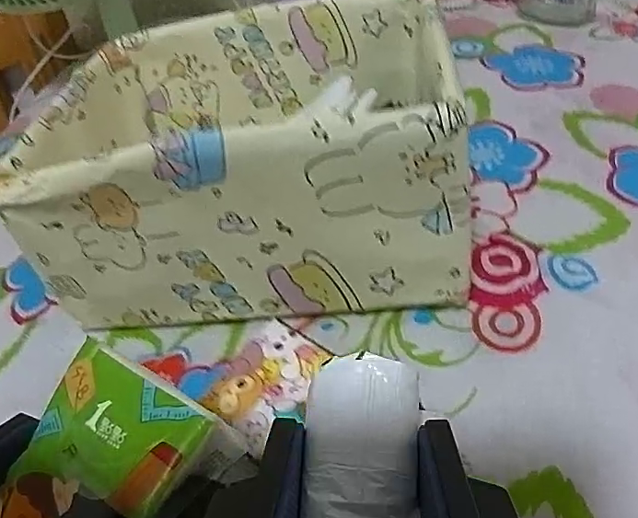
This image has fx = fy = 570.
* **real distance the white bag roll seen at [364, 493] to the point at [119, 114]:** 11.1 inches
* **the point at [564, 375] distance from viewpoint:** 8.2 inches
